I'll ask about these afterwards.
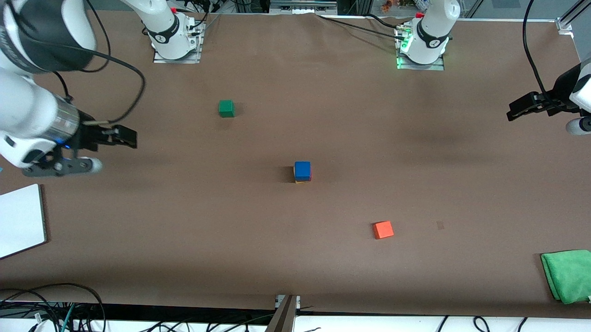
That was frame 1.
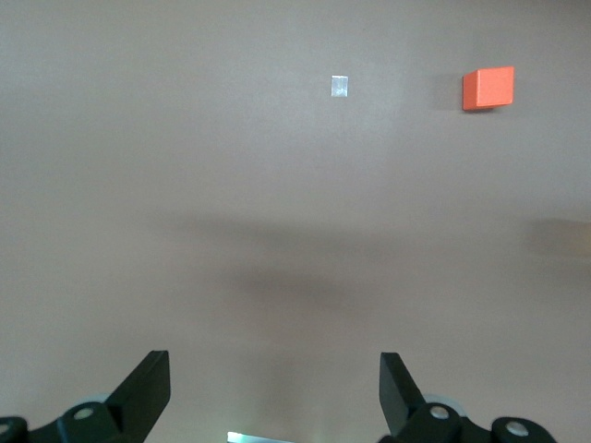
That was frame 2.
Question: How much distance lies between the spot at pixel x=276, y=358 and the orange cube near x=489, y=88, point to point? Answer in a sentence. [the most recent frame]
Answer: Measured in 3D, the distance from the spot at pixel x=276, y=358 to the orange cube near x=489, y=88 is 550 millimeters.

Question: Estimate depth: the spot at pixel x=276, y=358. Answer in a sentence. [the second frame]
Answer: Relative to the camera, the spot at pixel x=276, y=358 sits at a depth of 647 millimeters.

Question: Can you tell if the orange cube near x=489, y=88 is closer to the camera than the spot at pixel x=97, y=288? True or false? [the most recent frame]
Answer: true

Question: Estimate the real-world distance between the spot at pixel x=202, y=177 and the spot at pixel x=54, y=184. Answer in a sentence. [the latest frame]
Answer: The spot at pixel x=202, y=177 and the spot at pixel x=54, y=184 sit about 254 millimeters from each other.

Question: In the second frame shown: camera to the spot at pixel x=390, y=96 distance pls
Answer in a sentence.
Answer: Relative to the camera, the spot at pixel x=390, y=96 sits at a depth of 546 millimeters.

